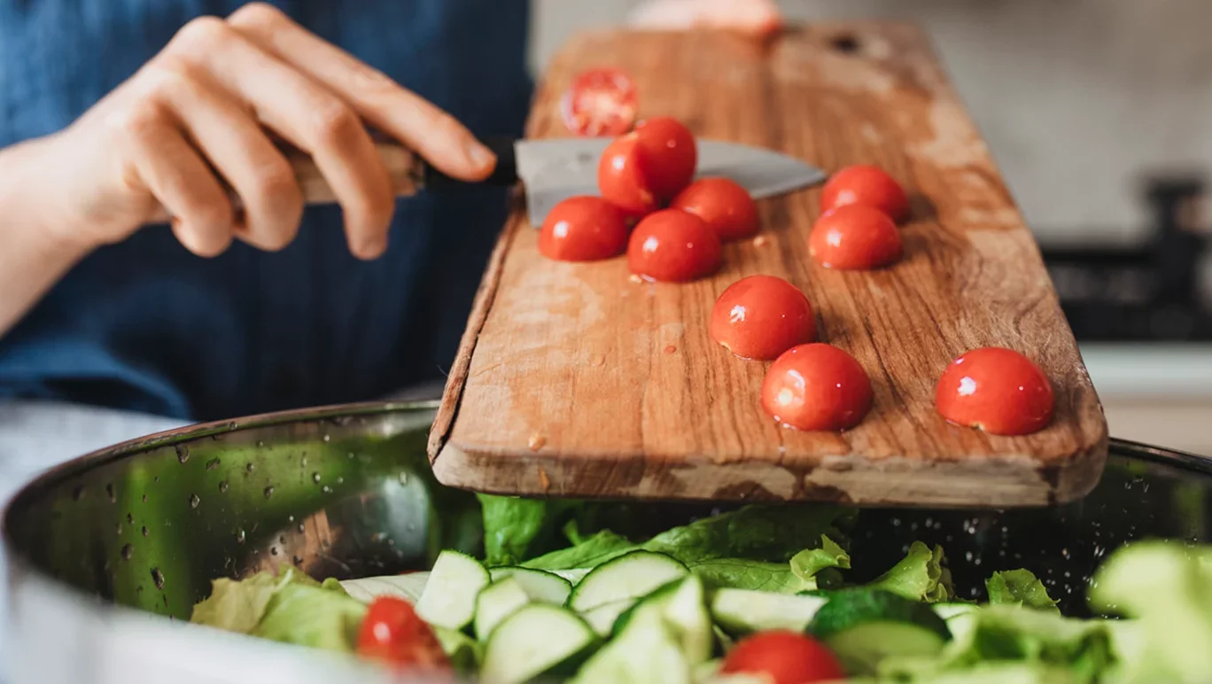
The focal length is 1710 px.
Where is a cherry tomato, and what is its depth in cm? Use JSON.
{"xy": [995, 392], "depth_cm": 51.8}
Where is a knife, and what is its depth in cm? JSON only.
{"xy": [560, 171], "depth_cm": 71.0}
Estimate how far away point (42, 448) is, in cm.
75.7
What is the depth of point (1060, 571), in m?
0.545
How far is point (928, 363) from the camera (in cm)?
56.3
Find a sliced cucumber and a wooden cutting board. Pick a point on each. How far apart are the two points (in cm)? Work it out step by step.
Sliced cucumber: at (625, 579), depth ≈ 50.2 cm
Wooden cutting board: at (692, 397), depth ≈ 54.3 cm
Difference across the image ≈ 5.6 cm
Depth difference = 54.3 - 50.2 = 4.1 cm
Straight-line distance = √(difference across the image² + depth difference²) = √(5.6² + 4.1²) = 6.9 cm
